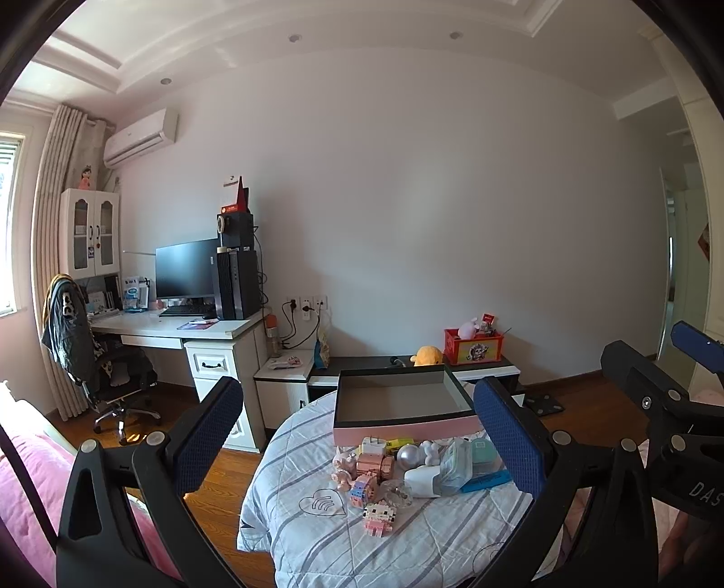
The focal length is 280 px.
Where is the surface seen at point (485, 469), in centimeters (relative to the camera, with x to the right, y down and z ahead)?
(21.9, 29.0, 37.1)

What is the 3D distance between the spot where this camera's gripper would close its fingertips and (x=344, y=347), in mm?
1647

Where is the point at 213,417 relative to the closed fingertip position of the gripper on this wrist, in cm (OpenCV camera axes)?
(-5.0, 0.7, -4.8)

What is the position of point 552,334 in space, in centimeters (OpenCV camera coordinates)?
(146.0, 27.1, 169.0)

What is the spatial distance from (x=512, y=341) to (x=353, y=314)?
1124mm

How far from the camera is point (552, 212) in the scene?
61.62 inches

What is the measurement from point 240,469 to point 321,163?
183.7cm

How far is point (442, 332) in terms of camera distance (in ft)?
5.63

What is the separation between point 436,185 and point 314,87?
3.577 ft

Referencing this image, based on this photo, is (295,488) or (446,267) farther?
(446,267)

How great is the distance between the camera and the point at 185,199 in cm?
165.3

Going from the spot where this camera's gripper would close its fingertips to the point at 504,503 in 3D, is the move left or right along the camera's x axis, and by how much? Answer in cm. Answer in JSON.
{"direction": "right", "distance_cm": 22.1}

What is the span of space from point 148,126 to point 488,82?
261.3 centimetres

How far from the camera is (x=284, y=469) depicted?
406 mm

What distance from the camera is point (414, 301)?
169.2 cm

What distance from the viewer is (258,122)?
155.9cm

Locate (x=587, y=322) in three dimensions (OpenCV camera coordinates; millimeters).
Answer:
(1854, 194, 1662)

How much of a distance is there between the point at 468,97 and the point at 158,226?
2468mm

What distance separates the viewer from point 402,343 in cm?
173.4

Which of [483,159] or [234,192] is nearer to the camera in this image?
[234,192]

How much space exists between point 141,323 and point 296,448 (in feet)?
5.02

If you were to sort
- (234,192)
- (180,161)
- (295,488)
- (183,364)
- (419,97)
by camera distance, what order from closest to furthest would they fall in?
(295,488)
(234,192)
(419,97)
(180,161)
(183,364)

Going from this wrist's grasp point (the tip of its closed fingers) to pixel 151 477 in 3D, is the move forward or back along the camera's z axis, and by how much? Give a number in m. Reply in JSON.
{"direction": "back", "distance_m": 0.084}

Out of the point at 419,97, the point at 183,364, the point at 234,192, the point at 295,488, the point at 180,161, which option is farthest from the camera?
the point at 183,364

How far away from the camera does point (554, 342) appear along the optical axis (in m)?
1.70

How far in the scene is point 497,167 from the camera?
1.54 meters
